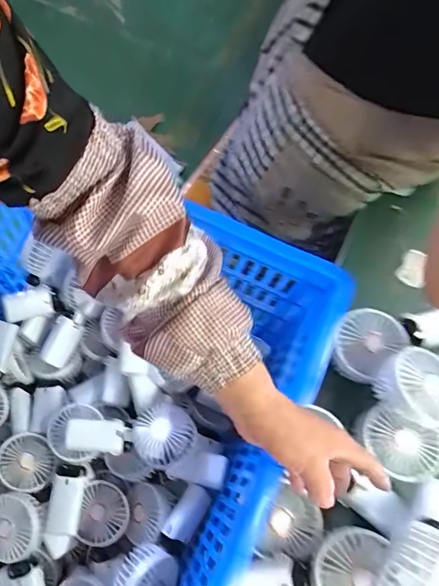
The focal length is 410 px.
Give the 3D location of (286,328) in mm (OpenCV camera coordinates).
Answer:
(92, 61, 642)

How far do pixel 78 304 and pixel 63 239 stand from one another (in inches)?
14.35

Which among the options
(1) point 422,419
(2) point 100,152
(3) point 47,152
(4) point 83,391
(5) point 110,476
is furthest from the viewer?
(4) point 83,391

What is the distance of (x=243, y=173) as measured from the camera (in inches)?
27.22

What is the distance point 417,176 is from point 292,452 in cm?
47.5

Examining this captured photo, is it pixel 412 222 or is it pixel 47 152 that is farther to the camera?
pixel 412 222

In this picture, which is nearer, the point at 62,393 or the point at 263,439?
the point at 263,439

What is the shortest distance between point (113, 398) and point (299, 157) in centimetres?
44.3

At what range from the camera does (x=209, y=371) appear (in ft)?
1.084

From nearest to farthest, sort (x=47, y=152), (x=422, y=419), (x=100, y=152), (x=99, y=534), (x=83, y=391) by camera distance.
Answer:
1. (x=47, y=152)
2. (x=100, y=152)
3. (x=422, y=419)
4. (x=99, y=534)
5. (x=83, y=391)

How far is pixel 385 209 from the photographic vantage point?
0.661m

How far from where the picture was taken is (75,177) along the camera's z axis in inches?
10.90

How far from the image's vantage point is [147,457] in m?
0.509

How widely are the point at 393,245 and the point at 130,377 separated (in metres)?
0.422

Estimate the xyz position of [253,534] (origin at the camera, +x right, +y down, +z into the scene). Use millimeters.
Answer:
(31, 238, 377)

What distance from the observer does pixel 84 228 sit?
0.925 feet

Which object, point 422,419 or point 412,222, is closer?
point 422,419

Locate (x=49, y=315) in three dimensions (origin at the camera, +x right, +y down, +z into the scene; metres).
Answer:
(-0.289, 0.040, 0.639)

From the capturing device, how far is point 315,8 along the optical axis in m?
0.578

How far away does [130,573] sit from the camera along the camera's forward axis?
17.75 inches

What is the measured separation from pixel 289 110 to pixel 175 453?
0.482 metres

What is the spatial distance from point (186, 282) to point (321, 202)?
0.390 m

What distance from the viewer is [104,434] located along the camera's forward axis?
525mm
